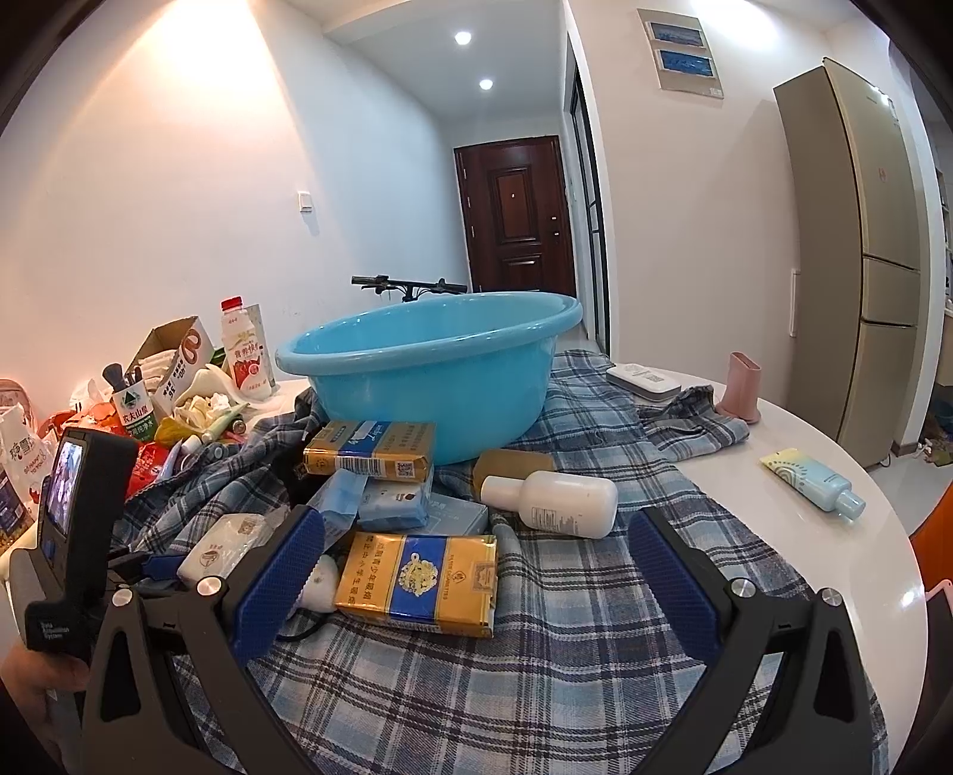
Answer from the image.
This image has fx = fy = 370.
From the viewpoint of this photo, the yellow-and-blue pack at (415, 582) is 17.4 cm away.
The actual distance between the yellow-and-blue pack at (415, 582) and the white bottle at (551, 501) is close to 9.4 cm.
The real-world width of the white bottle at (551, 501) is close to 3.8 cm.
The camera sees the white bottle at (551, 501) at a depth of 21.4 cm.
